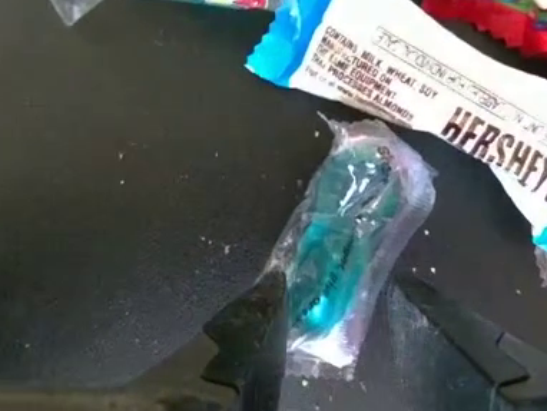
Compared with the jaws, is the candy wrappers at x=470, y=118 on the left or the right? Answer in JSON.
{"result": "right"}
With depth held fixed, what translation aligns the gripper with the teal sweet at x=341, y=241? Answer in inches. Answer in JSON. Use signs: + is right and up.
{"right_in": 0.0, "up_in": 0.5}
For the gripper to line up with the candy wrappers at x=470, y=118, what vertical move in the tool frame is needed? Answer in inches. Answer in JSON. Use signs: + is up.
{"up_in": 1.6}
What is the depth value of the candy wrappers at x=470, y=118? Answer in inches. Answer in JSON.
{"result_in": 3.8}
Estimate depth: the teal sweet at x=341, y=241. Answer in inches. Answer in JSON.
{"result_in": 4.4}
